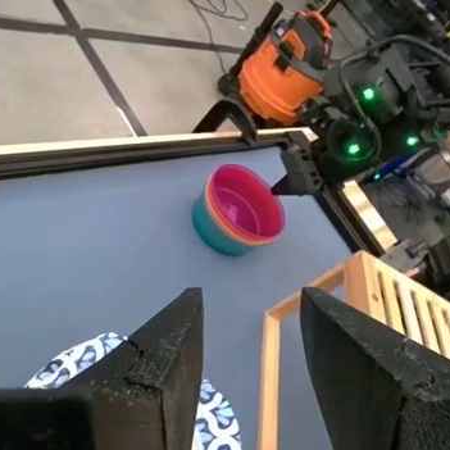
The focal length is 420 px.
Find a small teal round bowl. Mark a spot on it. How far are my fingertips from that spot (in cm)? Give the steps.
Where the fingertips would meet: pixel (253, 308), depth ≈ 11.0 cm
Small teal round bowl: pixel (218, 241), depth ≈ 55.6 cm
Ahead = object depth - fingertip depth = 55.6 - 11.0 = 44.6 cm
Right of the fingertips ≈ -0.6 cm
Down from the fingertips ≈ -1.1 cm
Total distance = √(ahead² + right² + down²) = √(44.6² + (-0.6)² + (-1.1)²) = 44.6 cm
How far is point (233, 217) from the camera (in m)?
0.600
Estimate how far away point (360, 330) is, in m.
0.080
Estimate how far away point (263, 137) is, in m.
0.773
